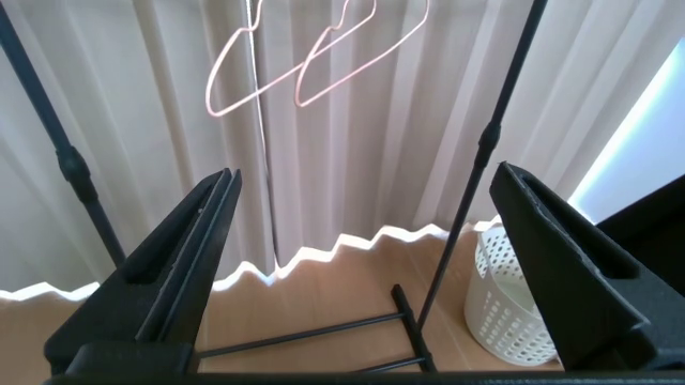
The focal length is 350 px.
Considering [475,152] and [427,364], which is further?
[475,152]

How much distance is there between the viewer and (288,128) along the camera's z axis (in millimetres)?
1023

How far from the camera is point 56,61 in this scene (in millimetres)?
791

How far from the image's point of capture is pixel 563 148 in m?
1.399

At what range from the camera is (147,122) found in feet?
3.031

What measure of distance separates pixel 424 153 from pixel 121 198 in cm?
100.0

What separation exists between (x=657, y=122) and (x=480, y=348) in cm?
106.9

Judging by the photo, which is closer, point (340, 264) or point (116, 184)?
point (116, 184)

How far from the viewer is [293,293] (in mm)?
1342

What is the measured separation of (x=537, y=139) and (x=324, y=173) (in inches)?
32.86

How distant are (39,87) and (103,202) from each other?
27.63 inches

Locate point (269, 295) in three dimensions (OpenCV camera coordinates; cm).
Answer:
(-27.3, 39.5, 132.8)

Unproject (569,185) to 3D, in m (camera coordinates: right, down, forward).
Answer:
(1.043, -0.030, 1.581)

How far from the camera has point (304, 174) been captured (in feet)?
3.873

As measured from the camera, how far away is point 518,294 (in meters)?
1.330

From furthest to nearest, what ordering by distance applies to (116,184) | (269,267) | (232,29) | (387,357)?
(269,267)
(387,357)
(116,184)
(232,29)

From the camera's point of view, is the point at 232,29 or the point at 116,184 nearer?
the point at 232,29

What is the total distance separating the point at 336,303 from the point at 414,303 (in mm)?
300

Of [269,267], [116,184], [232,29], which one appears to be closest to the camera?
[232,29]

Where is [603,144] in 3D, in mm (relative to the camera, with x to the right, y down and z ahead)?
(1087, -196, 1436)

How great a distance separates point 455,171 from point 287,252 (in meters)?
0.726

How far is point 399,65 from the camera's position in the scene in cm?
99.2

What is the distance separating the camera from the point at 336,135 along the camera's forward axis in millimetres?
1089
